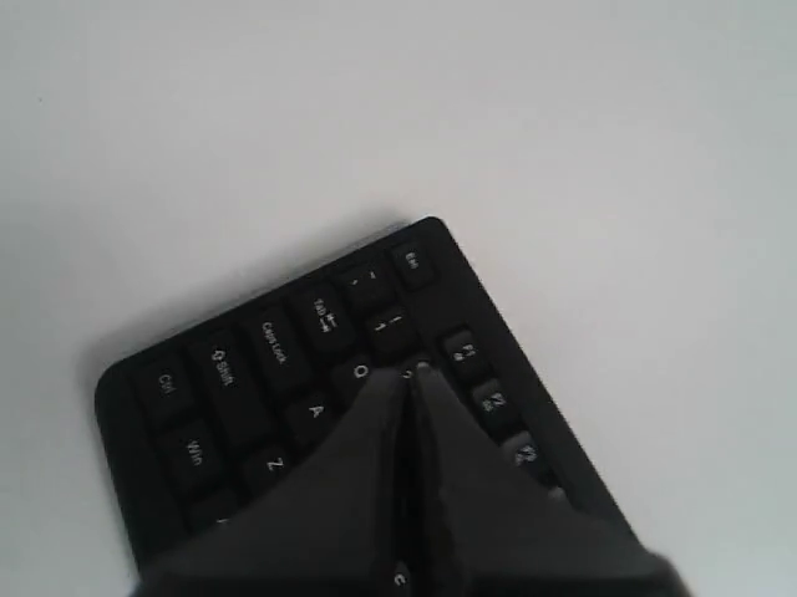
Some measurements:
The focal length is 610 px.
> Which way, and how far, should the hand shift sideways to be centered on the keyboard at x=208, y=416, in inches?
2.5 in to the left, approximately.
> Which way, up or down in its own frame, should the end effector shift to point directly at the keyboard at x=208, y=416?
Shift down.
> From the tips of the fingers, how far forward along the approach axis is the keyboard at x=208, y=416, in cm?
7.4 cm along the approach axis.
